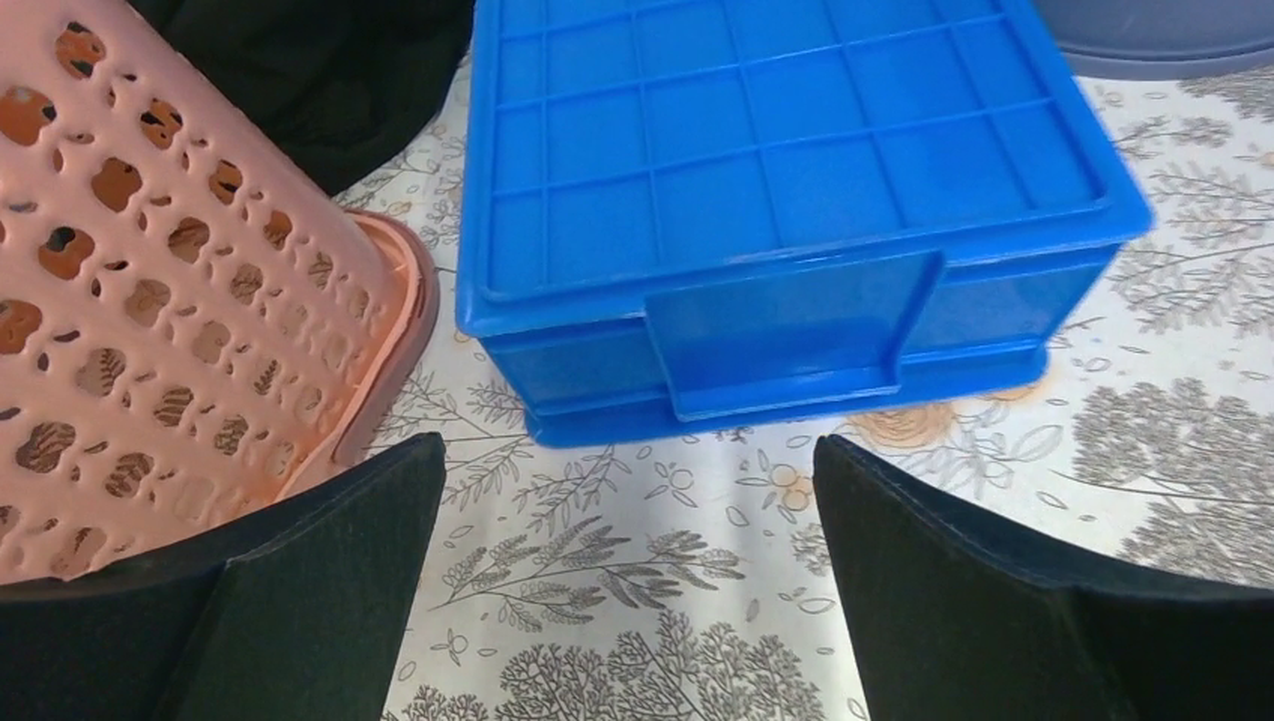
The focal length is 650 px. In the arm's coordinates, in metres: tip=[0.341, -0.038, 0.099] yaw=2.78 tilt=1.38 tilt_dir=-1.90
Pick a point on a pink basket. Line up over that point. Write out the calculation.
Pink basket: pixel (218, 308)
Where the gripper would land: (672, 542)
Gap right in the image ≈ -0.131 m
Gap up in the image ≈ 0.055 m
Image right, in the arm's axes = (cos(yaw), sin(yaw)) = (cos(2.78), sin(2.78)) = (-0.935, 0.354)
Image up, in the arm's axes = (-sin(yaw), cos(yaw)) = (-0.354, -0.935)
Move = gap right · image right + gap up · image up = -0.131 · (-0.935, 0.354) + 0.055 · (-0.354, -0.935) = (0.103, -0.098) m
Goal = tip + move = (0.341, -0.038) + (0.103, -0.098) = (0.444, -0.136) m
Length of the move = √(0.103² + (-0.098)²) = 0.142 m
Lined up before moving (within 0.02 m)? 0.142 ≥ 0.02, so no
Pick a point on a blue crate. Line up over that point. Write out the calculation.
Blue crate: pixel (807, 209)
Where the gripper would land: (672, 542)
Gap right in the image ≈ 0.049 m
Gap up in the image ≈ 0.072 m
Image right, in the arm's axes = (cos(yaw), sin(yaw)) = (cos(2.78), sin(2.78)) = (-0.935, 0.354)
Image up, in the arm's axes = (-sin(yaw), cos(yaw)) = (-0.354, -0.935)
Move = gap right · image right + gap up · image up = 0.049 · (-0.935, 0.354) + 0.072 · (-0.354, -0.935) = (-0.071, -0.050) m
Goal = tip + move = (0.341, -0.038) + (-0.071, -0.050) = (0.270, -0.088) m
Length of the move = √((-0.071)² + (-0.050)²) = 0.087 m
Lined up before moving (within 0.02 m)? 0.087 ≥ 0.02, so no
